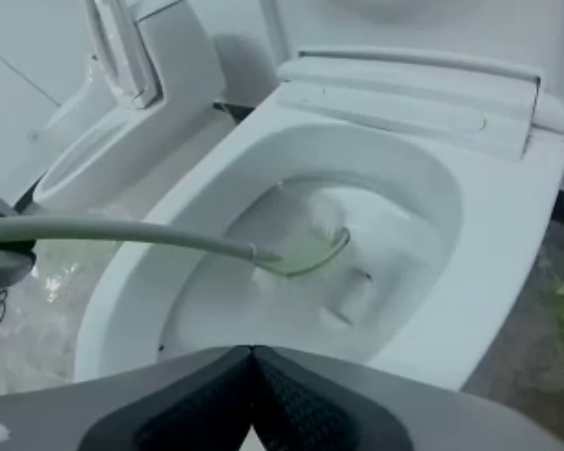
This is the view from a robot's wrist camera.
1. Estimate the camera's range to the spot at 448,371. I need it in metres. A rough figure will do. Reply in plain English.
Looks like 0.14m.
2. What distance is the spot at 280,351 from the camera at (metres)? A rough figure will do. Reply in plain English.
0.10m from the camera.
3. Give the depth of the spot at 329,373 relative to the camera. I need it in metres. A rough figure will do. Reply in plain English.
0.09m or so.
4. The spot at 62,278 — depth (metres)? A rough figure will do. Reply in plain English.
1.02m or so.
